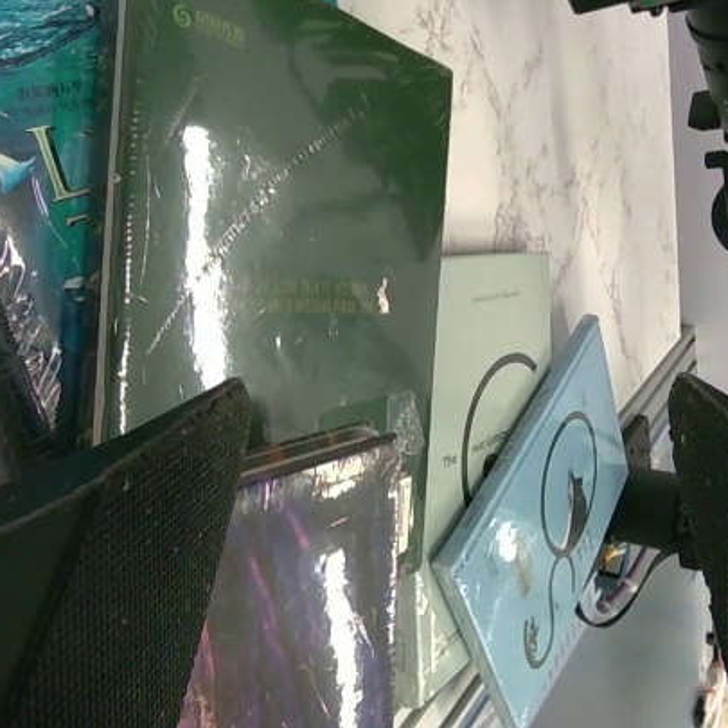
If I tell someone standing where the camera is to look left of the teal book at [495, 302] to find the dark green book at [275, 209], is that correct advice?

yes

If this image were rotated 180 degrees, on which side of the dark green book at [275, 209] would the blue book at [514, 563] be, left or right?

left

Someone says the dark green book at [275, 209] is nearer to the camera than the blue book at [514, 563]. Are they right?

yes

A list sorted from nearest to farthest from the camera puts the dark green book at [275, 209] before the teal book at [495, 302]. Is that order correct or wrong?

correct

Imagine arms parked at each side of the frame. Which arm, left or right, would need to stretch less to reach the blue book at [514, 563]?

right

